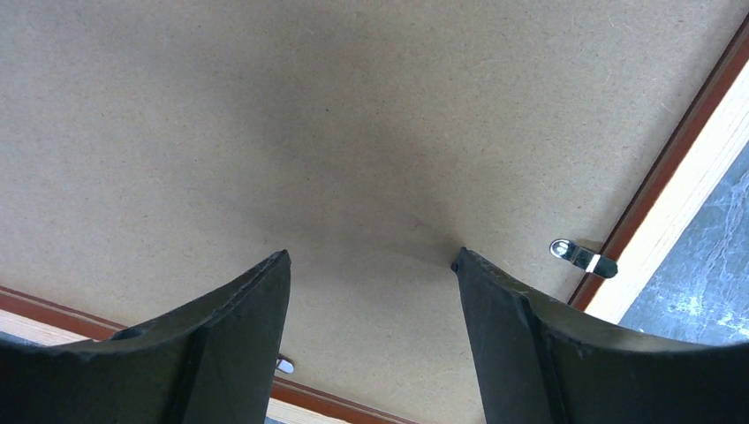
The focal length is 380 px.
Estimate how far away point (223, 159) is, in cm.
14.5
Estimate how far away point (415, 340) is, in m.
0.165
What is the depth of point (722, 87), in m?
0.112
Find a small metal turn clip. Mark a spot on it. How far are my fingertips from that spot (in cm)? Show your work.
Where the fingertips would meet: at (375, 260), depth ≈ 14.9 cm
Small metal turn clip: at (565, 249), depth ≈ 14.1 cm
Forward = object depth − fingertip depth = 14.1 − 14.9 = -0.8 cm
Right of the fingertips ≈ 7.0 cm
Down from the fingertips ≈ -0.5 cm
Distance = √(forward² + right² + down²) = √((-0.8)² + 7.0² + (-0.5)²) = 7.1 cm
